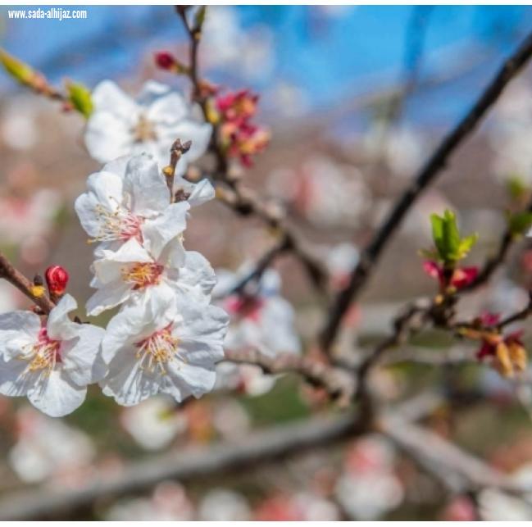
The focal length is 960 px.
When you look at this photo, can you tell me which of the two, the tree branch at pixel x=302, y=369 or the surface at x=76, y=380, is positioned farther away from the camera that took it? -> The tree branch at pixel x=302, y=369
Let me know whether the white blossom at pixel x=148, y=273 is farther from the camera than 10 cm. (Y/N) -> Y
The tree branch at pixel x=302, y=369 and the white petal at pixel x=135, y=324: distance? Roughly is fine. -> 11 cm
Give an estimate of the distance between the surface at x=517, y=183 and the white blossom at pixel x=148, y=273. Roughly is fine. -> 23 cm
Can you tell how far the white petal at pixel x=135, y=324 is from the camera? Roughly is fine. -> 26 cm
Check the photo: how much farther is the surface at x=517, y=183 than the surface at x=100, y=334? Roughly is fine. -> 17 cm
Guess how far the flower petal at pixel x=84, y=356 is from the lens. Roughly is fine. -> 27 cm
